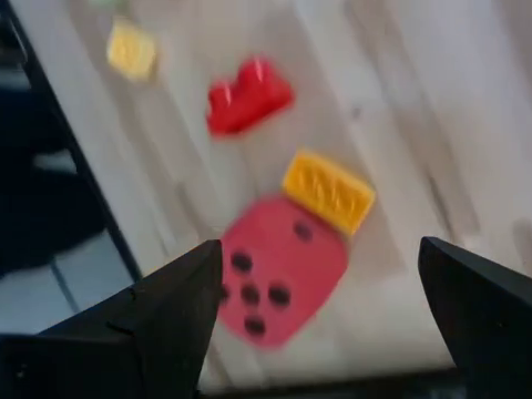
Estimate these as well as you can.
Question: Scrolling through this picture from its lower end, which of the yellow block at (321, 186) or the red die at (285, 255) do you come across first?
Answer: the red die

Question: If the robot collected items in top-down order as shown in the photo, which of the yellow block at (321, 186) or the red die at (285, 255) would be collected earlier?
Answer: the yellow block

